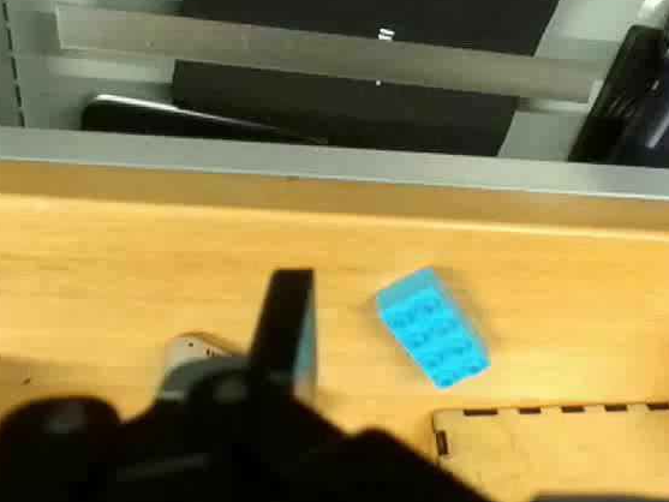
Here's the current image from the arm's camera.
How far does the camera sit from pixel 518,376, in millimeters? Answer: That's 546 mm.
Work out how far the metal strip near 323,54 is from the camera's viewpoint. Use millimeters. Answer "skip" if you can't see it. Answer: 547 mm or so.
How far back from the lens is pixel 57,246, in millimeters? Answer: That's 482 mm.
